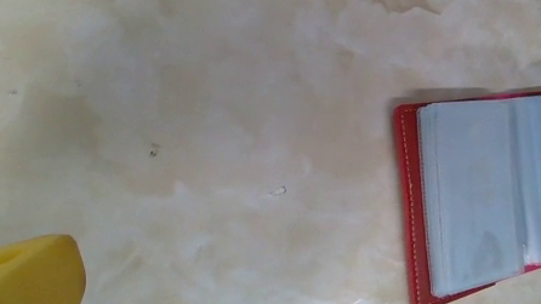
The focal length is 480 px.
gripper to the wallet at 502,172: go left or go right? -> right
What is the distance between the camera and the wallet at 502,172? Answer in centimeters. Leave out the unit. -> 26.1
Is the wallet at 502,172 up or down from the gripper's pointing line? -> down
